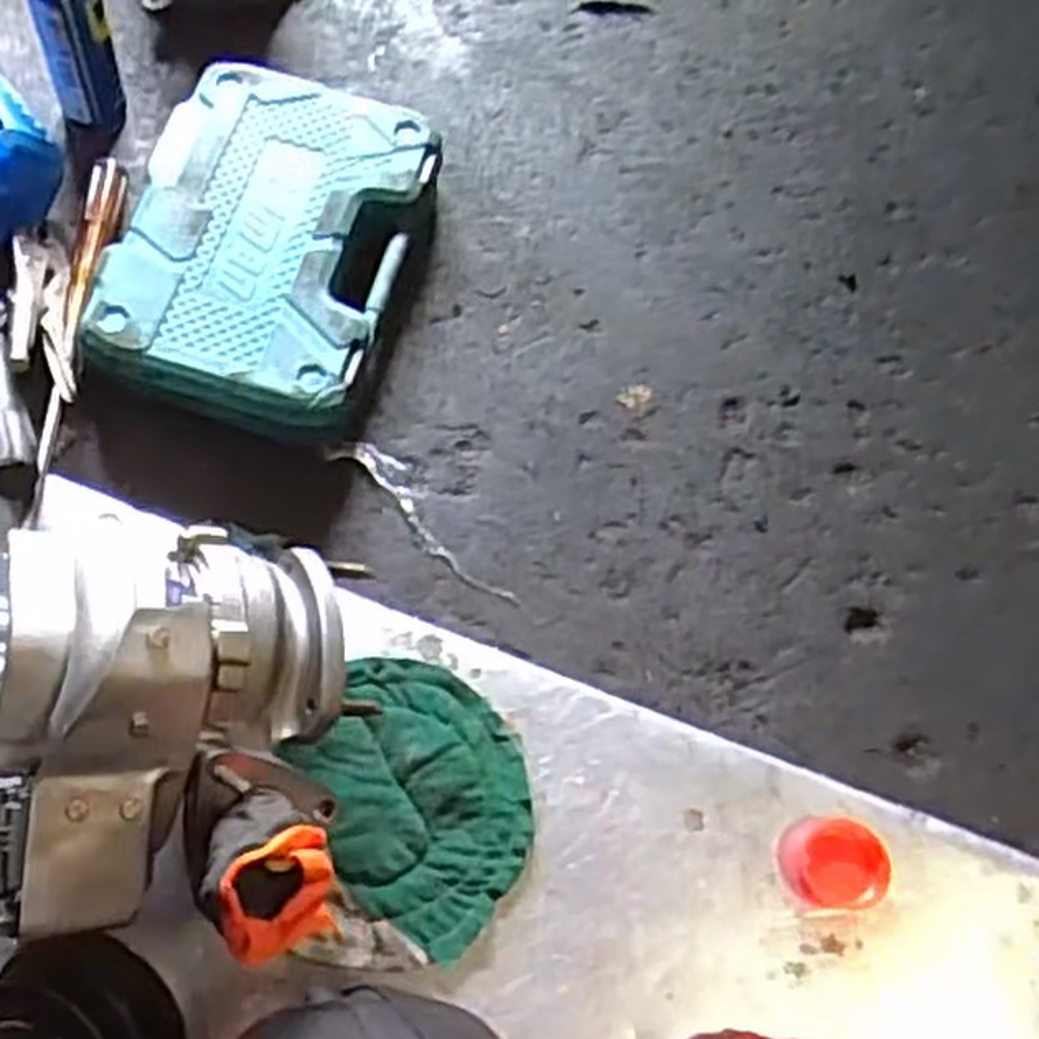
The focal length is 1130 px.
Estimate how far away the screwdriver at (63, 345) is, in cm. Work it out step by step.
Opposite edges: (117, 163), (21, 525)
Real span across the view ~ 26.4 cm
Span in the image = sqrt((117 - 21)**2 + (525 - 163)**2) = 375 px
Distance from the camera = focal length * real span / span in the image = 1130 * 26.4 / 375 = 79.6 cm
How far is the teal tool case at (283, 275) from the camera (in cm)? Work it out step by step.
Opposite edges: (325, 85), (204, 413)
Real span across the view ~ 25.6 cm
Span in the image = sqrt((325 - 204)**2 + (413 - 85)**2) = 350 px
Distance from the camera = focal length * real span / span in the image = 1130 * 25.6 / 350 = 82.7 cm
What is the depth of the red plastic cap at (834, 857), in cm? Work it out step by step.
Opposite edges: (777, 861), (891, 861)
Real span across the view ~ 6.7 cm
Span in the image = 891 - 777 = 114 px
Distance from the camera = focal length * real span / span in the image = 1130 * 6.7 / 114 = 66.4 cm
